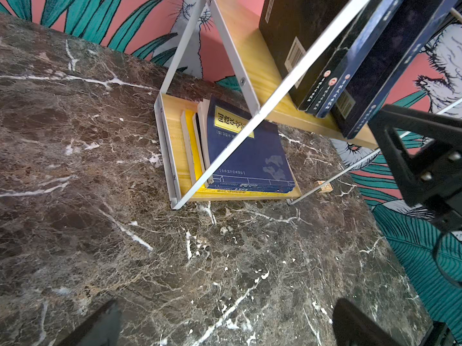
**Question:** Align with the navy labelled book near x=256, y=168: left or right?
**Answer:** I'm going with right.

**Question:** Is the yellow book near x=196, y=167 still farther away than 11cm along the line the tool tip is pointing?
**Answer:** Yes

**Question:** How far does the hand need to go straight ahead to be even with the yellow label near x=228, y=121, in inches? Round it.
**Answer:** 12in more.

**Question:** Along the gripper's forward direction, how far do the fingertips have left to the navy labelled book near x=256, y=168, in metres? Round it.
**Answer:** Close to 0.28m.

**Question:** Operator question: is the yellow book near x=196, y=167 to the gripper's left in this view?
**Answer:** Yes

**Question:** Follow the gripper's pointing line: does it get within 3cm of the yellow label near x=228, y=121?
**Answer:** Yes

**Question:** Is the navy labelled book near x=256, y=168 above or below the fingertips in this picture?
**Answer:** In the picture, the navy labelled book near x=256, y=168 is above the fingertips.

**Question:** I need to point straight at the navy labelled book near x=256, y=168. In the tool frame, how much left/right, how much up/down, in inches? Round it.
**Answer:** You'd move 2in to the right and 2in down.

